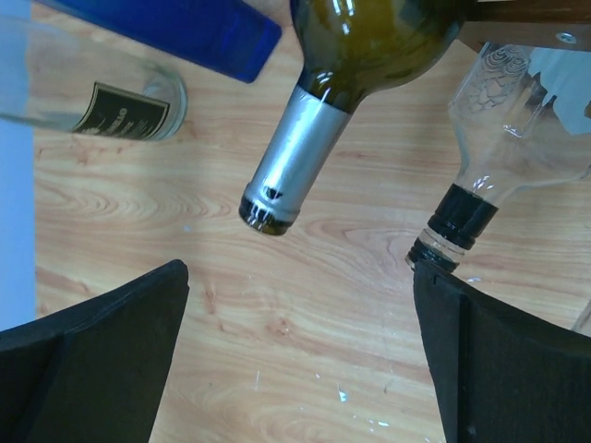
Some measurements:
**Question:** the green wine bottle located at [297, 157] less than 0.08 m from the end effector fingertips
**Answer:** yes

